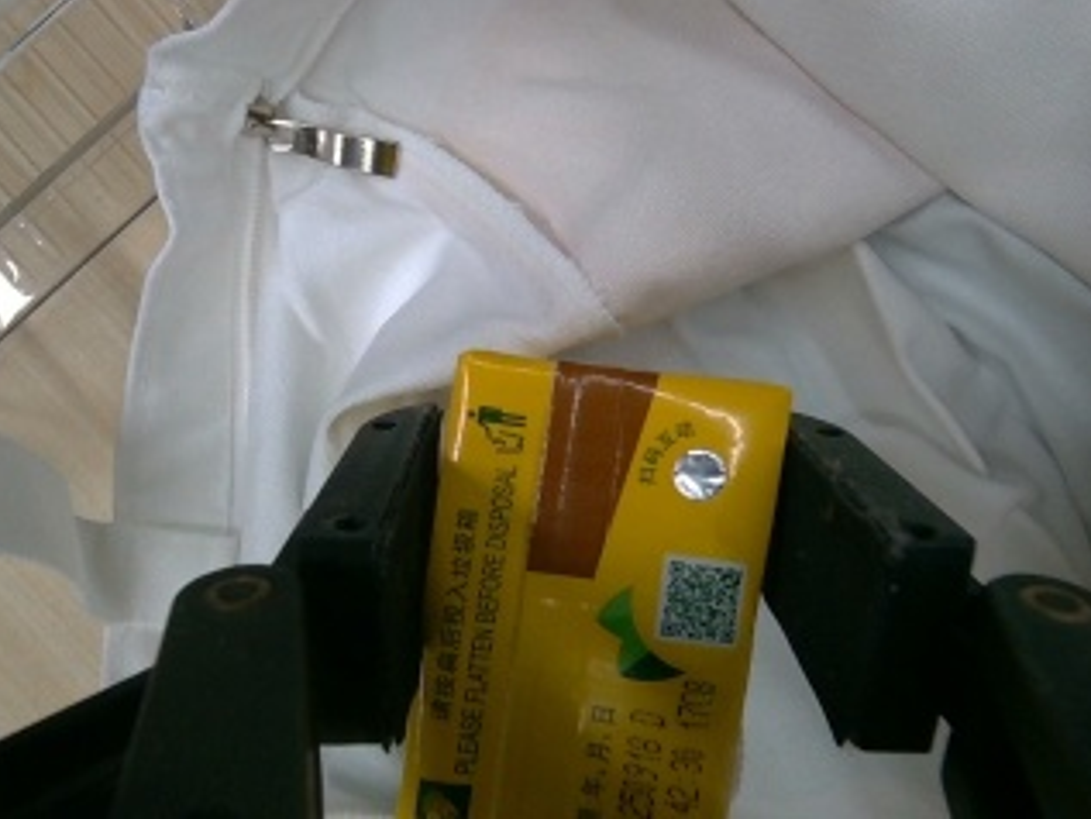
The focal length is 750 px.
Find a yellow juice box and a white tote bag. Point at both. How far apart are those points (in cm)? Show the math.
Yellow juice box: at (610, 466), depth: about 8.5 cm
White tote bag: at (875, 201), depth: about 15.8 cm
Gap across the image: about 8.2 cm
Depth gap = 15.8 - 8.5 = 7.3 cm
Distance = sqrt(gap across the image^2 + depth gap^2) = sqrt(8.2^2 + 7.3^2) = 11.0 cm
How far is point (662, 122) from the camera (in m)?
0.157
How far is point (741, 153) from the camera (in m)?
0.154
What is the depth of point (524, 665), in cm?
8.7
